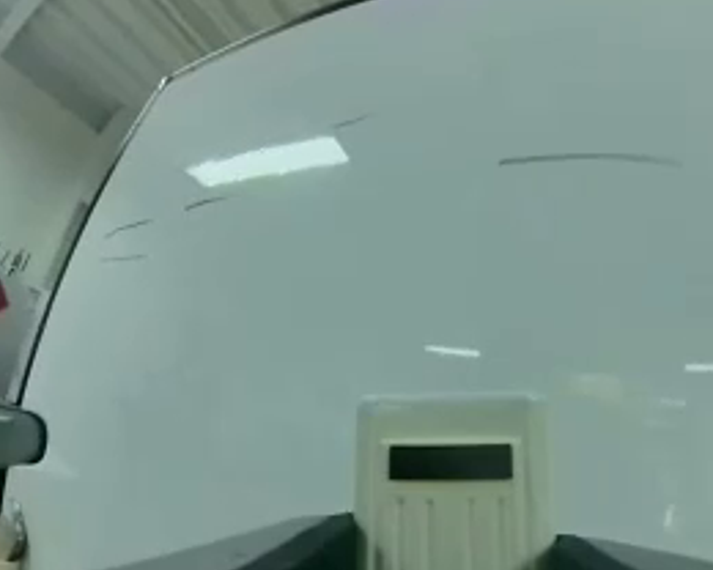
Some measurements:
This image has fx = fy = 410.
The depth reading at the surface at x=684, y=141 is 19.0 centimetres.
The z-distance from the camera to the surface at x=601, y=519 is 14.1 centimetres.
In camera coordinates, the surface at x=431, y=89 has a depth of 31.9 centimetres.
